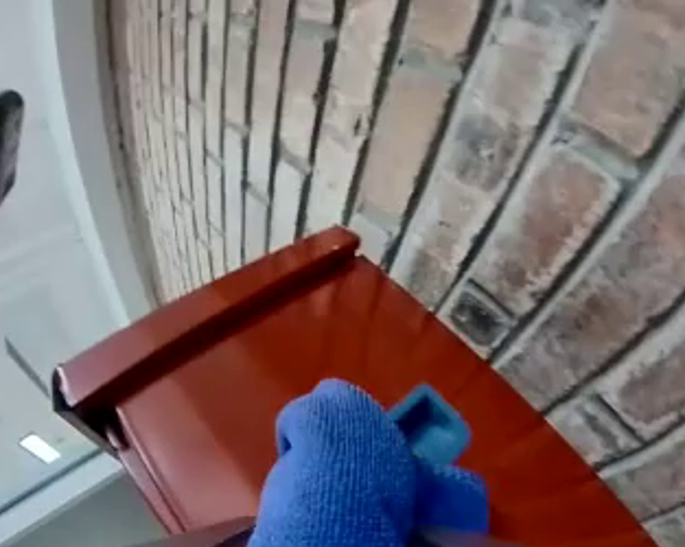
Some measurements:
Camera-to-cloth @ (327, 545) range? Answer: approx. 5.3 centimetres
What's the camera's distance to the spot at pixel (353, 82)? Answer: approx. 24.9 centimetres
